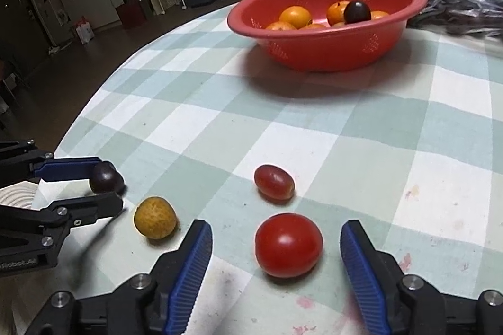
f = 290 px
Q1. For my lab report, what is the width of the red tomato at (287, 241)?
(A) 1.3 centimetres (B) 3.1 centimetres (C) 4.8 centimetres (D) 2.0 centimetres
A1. (B)

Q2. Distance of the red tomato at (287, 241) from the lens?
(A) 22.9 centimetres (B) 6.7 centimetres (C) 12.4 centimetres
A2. (C)

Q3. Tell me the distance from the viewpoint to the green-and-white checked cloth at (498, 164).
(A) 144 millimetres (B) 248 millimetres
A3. (A)

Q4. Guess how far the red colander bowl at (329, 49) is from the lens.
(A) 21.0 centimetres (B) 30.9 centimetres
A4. (A)

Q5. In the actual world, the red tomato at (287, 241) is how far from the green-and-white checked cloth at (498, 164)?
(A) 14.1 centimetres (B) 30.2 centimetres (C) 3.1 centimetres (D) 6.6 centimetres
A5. (A)

